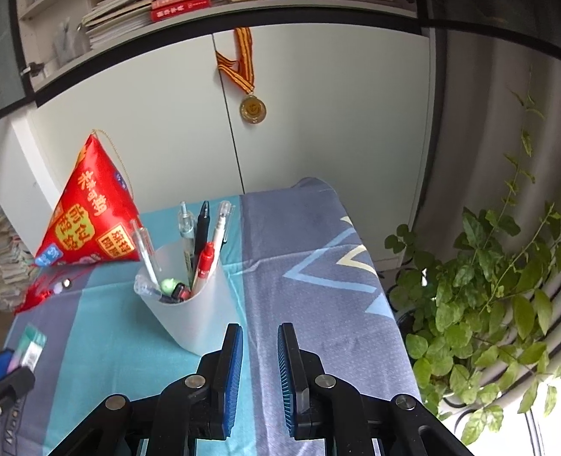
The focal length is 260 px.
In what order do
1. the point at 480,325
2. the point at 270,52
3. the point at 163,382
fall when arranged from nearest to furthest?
1. the point at 163,382
2. the point at 480,325
3. the point at 270,52

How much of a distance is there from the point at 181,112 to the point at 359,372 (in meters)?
0.60

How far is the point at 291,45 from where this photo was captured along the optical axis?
0.48m

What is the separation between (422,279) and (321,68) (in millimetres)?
514

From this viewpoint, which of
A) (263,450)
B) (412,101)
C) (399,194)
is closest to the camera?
(263,450)

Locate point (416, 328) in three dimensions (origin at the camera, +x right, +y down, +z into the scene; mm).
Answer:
(319, 218, 519)

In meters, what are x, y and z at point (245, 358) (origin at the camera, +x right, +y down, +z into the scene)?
(-0.033, 0.125, 0.229)

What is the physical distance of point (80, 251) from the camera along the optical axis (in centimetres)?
29.9

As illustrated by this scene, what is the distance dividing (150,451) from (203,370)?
40mm

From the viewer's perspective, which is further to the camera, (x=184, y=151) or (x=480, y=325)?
(x=184, y=151)

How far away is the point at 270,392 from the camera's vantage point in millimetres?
200

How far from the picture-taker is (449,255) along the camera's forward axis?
2.278 feet

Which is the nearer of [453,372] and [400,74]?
[453,372]

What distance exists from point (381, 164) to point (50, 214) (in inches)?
37.46

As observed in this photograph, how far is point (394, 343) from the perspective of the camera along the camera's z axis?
8.87 inches

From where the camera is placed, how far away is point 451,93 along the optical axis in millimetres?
554

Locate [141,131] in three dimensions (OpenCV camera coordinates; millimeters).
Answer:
(-326, -242, 542)

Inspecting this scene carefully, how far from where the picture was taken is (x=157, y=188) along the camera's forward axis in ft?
2.11

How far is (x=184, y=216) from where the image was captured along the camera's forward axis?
19.9 centimetres

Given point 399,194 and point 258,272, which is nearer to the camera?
point 258,272

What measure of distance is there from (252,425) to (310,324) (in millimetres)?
117

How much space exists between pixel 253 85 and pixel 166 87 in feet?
0.63

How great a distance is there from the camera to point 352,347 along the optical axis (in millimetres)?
229
